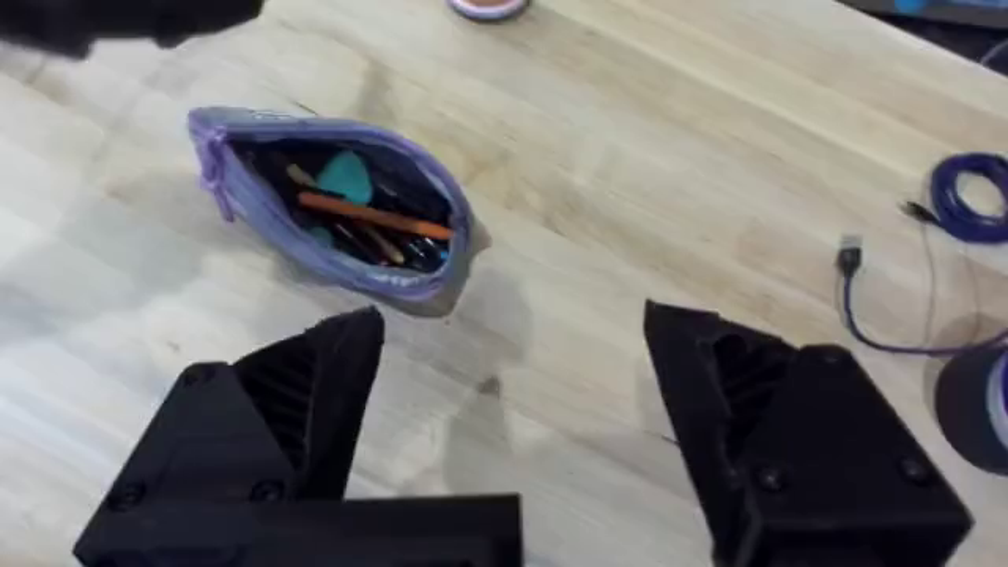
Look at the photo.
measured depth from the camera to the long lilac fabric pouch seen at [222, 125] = 0.367 meters
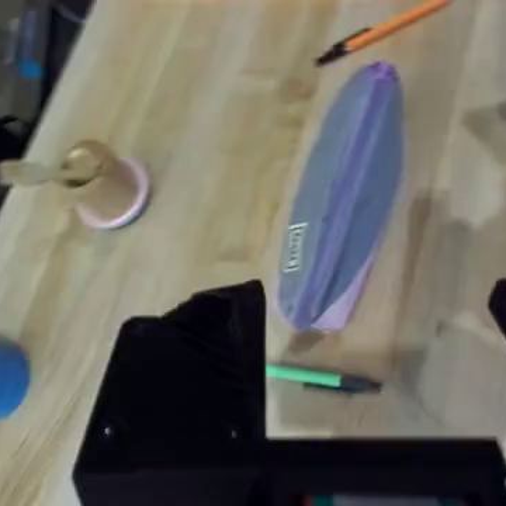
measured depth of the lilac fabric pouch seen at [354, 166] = 0.392 meters
